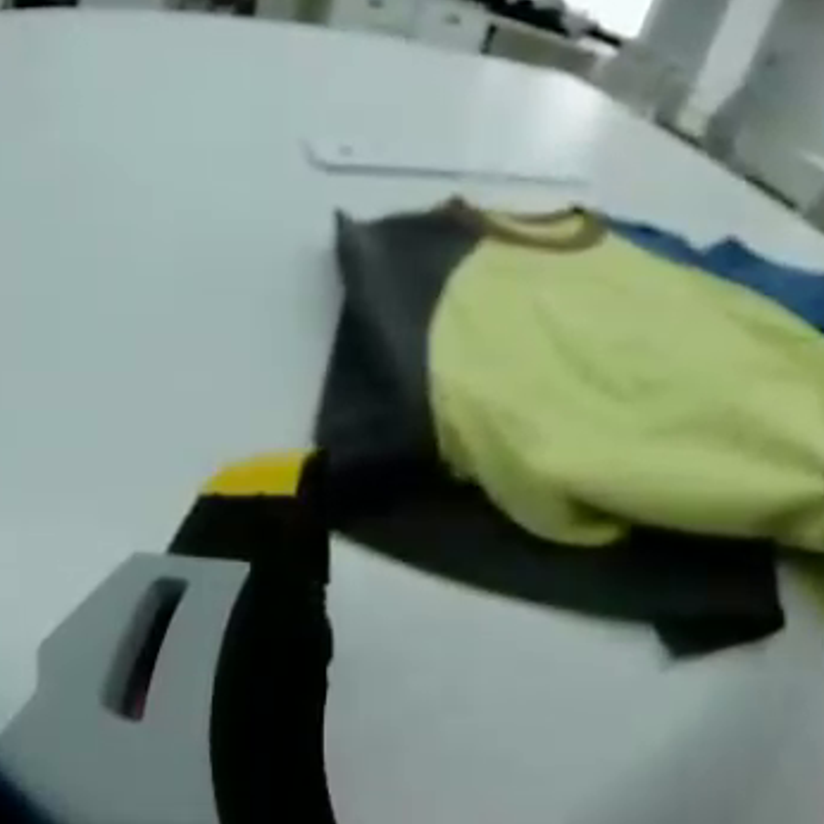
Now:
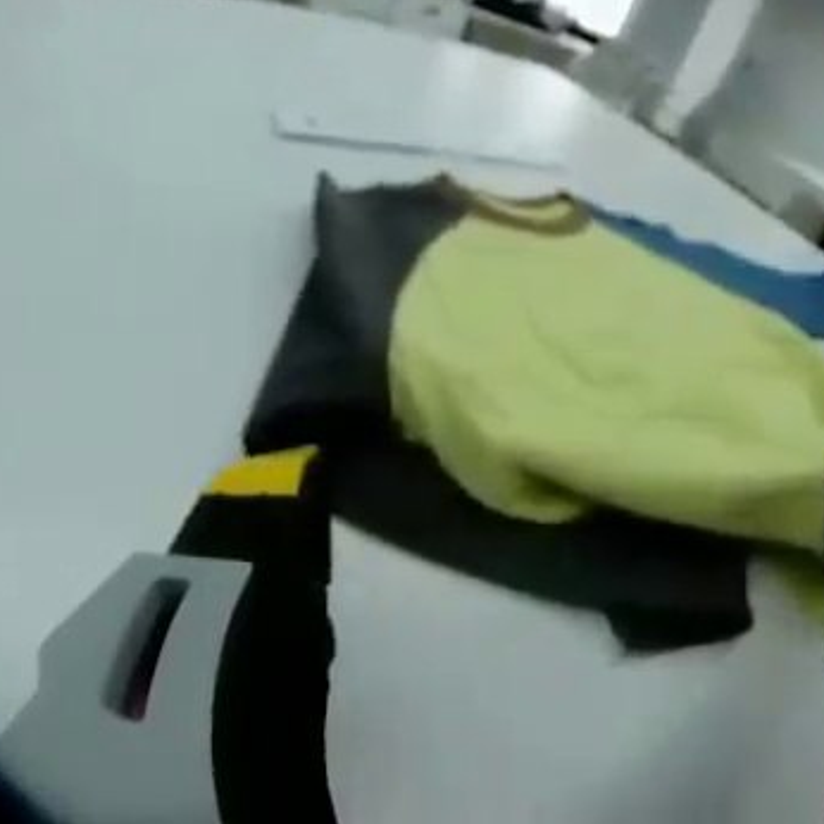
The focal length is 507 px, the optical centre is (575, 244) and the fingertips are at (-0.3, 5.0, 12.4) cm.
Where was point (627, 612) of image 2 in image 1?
[672, 621]
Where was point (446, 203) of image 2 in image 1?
[463, 228]
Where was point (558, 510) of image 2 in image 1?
[600, 533]
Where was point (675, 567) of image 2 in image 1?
[706, 576]
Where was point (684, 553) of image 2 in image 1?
[709, 562]
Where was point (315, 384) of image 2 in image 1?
[361, 430]
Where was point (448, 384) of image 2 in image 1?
[491, 420]
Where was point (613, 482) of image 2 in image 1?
[641, 497]
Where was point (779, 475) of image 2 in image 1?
[805, 481]
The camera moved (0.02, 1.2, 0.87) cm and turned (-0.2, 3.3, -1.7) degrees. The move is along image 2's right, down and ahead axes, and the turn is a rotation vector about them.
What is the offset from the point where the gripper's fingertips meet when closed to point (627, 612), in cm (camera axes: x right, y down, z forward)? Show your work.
Same point in image 1: (672, 621)
Lens distortion: too large to triangulate
Depth ≈ 13.3 cm
Right of the camera ≈ 1.7 cm
Down from the camera ≈ 12.0 cm
From the fingertips = (right, down, depth) - fingertips = (1.7, 12.0, 13.3) - (-0.3, 5.0, 12.4) = (2.0, 7.0, 0.9) cm
Between the fingers? no
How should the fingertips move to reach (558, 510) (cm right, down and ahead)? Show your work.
Same point in image 1: (600, 533)
Lens distortion: too large to triangulate
Depth ≈ 15.2 cm
Right of the camera ≈ -0.6 cm
Down from the camera ≈ 8.9 cm
From the fingertips = (right, down, depth) - fingertips = (-0.6, 8.9, 15.2) - (-0.3, 5.0, 12.4) = (-0.3, 3.9, 2.8) cm
Between the fingers? no
